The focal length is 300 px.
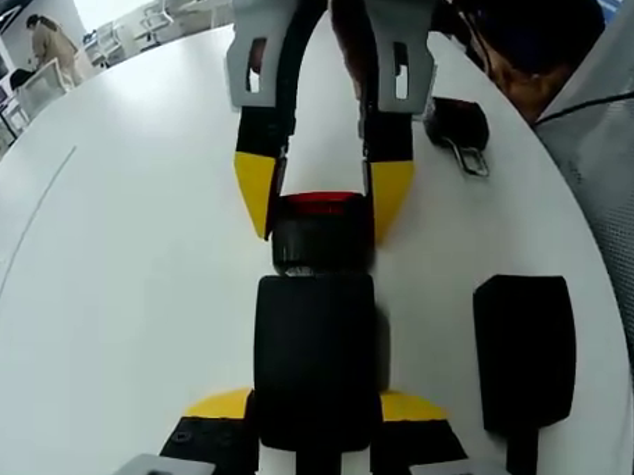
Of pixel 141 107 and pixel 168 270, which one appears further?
pixel 141 107

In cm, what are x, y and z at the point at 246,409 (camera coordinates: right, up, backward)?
(-2.4, -5.9, -8.7)

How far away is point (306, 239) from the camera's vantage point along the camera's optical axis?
0.496ft

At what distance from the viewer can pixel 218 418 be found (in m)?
0.08

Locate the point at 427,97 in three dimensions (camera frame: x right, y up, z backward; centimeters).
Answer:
(5.3, 6.7, -12.3)

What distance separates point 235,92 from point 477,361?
0.593 feet

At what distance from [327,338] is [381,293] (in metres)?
0.06

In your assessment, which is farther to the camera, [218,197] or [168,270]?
[218,197]

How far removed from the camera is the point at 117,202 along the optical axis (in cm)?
21.0

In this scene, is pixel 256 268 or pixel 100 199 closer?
pixel 256 268

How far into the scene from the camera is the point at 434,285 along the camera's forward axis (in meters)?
0.15

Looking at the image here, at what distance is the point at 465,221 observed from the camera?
17.1 centimetres

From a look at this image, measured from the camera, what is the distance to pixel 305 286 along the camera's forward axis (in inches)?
4.54

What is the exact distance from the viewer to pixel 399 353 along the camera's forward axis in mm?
131

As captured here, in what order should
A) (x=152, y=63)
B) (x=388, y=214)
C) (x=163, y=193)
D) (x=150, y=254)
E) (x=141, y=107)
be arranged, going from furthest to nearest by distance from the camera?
(x=152, y=63), (x=141, y=107), (x=163, y=193), (x=150, y=254), (x=388, y=214)

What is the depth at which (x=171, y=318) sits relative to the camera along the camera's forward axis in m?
0.15

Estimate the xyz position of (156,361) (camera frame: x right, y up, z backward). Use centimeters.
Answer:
(-8.9, -6.8, -13.5)

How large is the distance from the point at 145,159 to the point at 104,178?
5.0cm

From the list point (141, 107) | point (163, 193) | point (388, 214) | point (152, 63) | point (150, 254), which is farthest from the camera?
point (152, 63)

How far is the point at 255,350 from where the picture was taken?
0.346 feet

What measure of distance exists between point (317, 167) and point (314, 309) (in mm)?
122

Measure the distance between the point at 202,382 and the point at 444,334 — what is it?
126mm

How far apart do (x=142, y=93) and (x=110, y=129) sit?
91 millimetres
